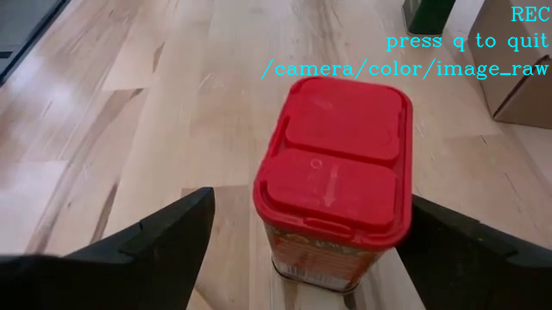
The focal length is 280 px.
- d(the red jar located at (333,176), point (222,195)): 11.1 cm
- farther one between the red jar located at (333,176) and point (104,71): point (104,71)
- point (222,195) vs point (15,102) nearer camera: point (222,195)
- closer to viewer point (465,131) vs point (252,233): point (252,233)
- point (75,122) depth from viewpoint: 22.3 cm
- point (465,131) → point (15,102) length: 36.4 cm
